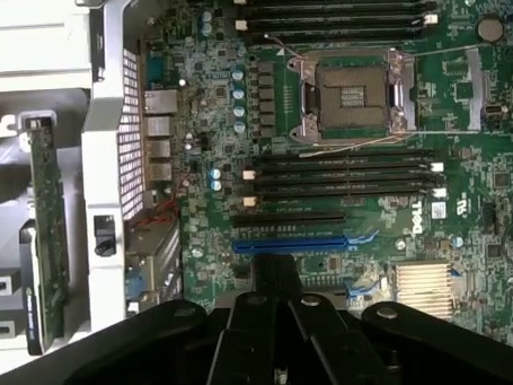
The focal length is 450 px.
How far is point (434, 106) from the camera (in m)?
0.355
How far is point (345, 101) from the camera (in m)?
0.355
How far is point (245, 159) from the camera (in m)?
0.346
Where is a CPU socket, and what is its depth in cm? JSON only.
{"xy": [356, 101], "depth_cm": 35.5}
